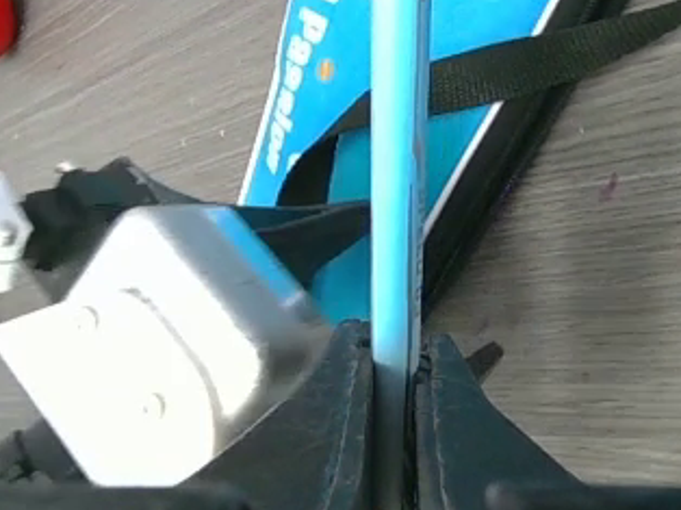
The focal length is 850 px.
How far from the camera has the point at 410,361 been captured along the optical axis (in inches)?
4.50

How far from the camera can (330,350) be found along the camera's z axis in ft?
0.43

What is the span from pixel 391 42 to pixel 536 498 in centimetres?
6.7

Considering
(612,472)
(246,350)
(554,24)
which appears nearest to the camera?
(246,350)

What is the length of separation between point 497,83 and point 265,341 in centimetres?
15.1

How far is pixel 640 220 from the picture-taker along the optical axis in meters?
0.27

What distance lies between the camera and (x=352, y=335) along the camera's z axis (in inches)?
5.46

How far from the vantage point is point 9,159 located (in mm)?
608

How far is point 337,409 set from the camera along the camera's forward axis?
4.11 inches

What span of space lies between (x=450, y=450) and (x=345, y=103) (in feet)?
0.78

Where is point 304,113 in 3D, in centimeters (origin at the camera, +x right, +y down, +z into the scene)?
(-1.3, -5.5, 33.3)

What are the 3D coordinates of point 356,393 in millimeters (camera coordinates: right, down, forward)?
(2, 18, 110)

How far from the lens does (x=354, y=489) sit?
3.19 inches

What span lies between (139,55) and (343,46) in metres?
0.20

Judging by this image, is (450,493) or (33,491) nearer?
(33,491)

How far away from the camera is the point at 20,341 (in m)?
0.16

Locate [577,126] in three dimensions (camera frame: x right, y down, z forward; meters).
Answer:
(0.081, -0.044, 0.283)

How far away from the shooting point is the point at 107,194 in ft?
0.54

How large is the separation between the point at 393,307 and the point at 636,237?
0.18 metres

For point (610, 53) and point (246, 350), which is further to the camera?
point (610, 53)

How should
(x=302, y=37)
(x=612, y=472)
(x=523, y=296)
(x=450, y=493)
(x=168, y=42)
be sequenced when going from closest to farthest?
(x=450, y=493), (x=612, y=472), (x=523, y=296), (x=302, y=37), (x=168, y=42)

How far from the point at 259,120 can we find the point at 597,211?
0.19m

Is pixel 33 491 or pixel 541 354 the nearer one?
pixel 33 491
